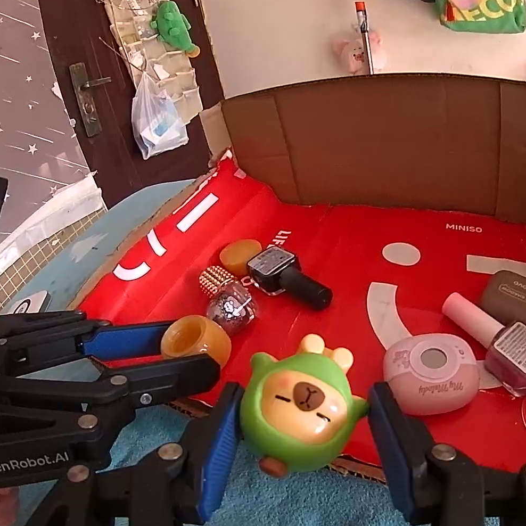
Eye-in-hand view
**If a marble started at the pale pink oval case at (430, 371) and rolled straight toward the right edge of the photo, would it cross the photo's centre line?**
no

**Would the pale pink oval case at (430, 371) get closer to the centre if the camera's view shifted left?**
no

